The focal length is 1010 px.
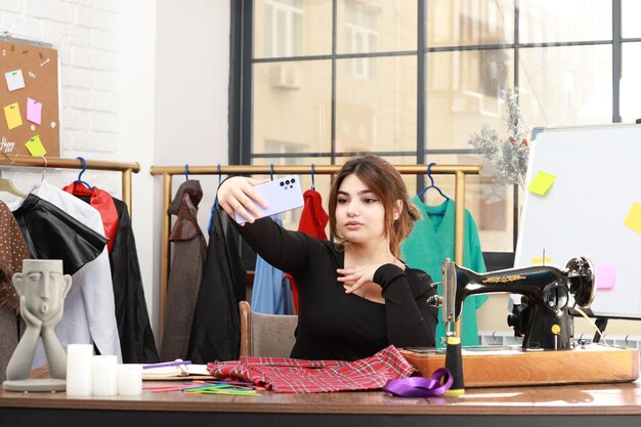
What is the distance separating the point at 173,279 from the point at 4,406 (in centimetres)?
210

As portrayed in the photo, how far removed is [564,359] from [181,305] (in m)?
2.10

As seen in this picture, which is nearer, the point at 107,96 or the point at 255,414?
the point at 255,414

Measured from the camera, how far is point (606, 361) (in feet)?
7.54

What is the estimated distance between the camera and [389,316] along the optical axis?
2.66 m

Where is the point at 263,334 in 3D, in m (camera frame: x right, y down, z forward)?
(-0.18, 0.37, 3.11)

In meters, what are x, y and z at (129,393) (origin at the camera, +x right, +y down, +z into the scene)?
(-0.38, 0.36, 2.02)

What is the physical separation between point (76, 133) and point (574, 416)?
2.76 meters

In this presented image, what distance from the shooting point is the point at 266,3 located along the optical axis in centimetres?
482

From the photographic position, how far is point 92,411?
1946 mm

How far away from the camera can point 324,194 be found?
15.1 ft

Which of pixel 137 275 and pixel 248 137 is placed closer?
pixel 137 275

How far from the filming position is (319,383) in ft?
6.91

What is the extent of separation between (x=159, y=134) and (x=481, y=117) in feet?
4.63

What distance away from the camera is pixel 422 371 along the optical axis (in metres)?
2.18

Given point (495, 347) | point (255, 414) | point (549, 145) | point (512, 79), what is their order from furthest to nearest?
1. point (512, 79)
2. point (549, 145)
3. point (495, 347)
4. point (255, 414)

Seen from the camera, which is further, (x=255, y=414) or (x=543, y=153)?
(x=543, y=153)

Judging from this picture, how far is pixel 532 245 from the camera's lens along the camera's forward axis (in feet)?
12.1

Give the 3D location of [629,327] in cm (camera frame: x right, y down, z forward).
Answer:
(126, 46, 410)

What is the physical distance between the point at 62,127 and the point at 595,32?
2.29 metres

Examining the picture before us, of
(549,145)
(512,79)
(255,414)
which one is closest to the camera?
(255,414)

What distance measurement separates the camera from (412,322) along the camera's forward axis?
2.65 metres

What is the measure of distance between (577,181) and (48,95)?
2062 millimetres
